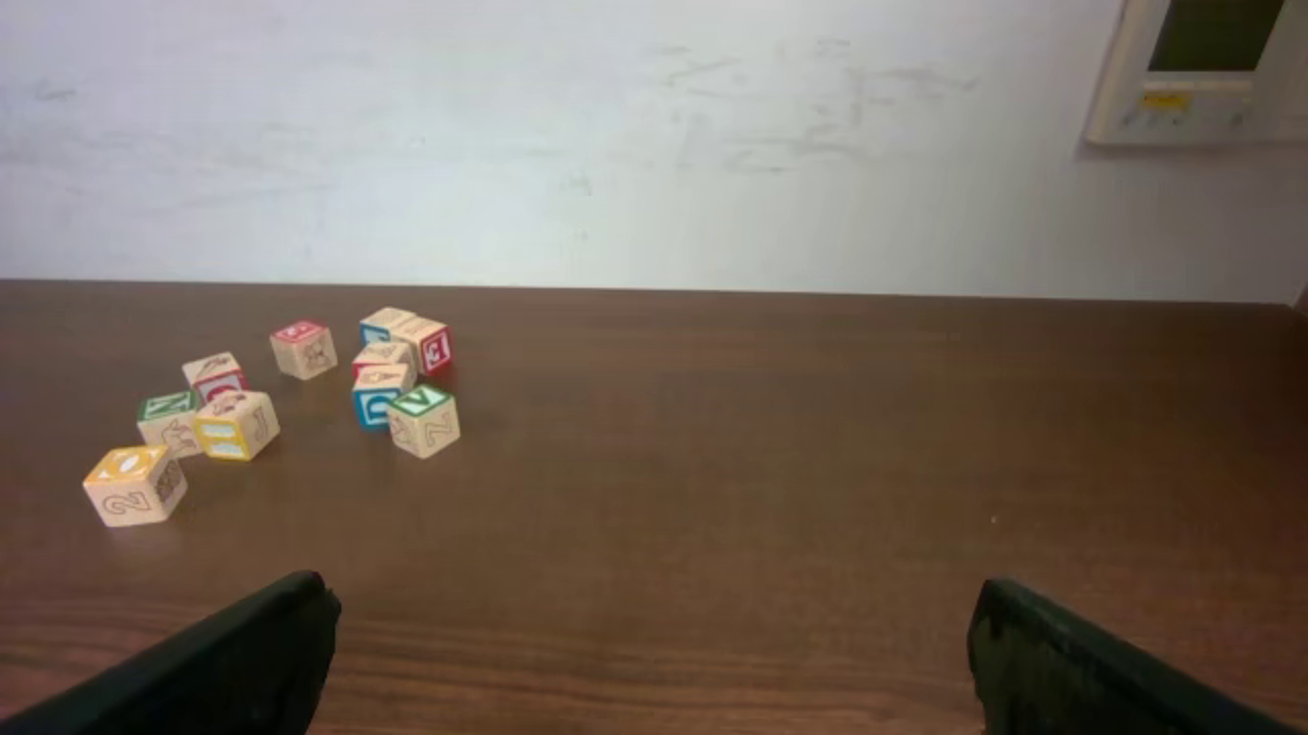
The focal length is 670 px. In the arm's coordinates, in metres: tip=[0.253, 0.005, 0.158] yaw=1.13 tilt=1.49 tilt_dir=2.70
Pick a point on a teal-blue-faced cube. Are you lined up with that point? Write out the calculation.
Teal-blue-faced cube: at (377, 401)
Going straight down, the gripper lands: below the picture
Gap right in the picture: about -0.175 m
Gap up in the picture: about 0.289 m
Picture right, in the arm's axes = (cos(yaw), sin(yaw)) = (cos(1.13), sin(1.13)) = (0.427, 0.904)
Picture up, in the arm's axes = (-sin(yaw), cos(yaw)) = (-0.904, 0.427)
Move = gap right * picture right + gap up * picture up = -0.175 * (0.427, 0.904) + 0.289 * (-0.904, 0.427) = (-0.336, -0.035) m
New position = tip + move = (0.253, 0.005) + (-0.336, -0.035) = (-0.083, -0.030) m
Distance to move = sqrt((-0.336)^2 + (-0.035)^2) = 0.338 m
Lined up (within 0.02 m)? 0.338 >= 0.02, so no
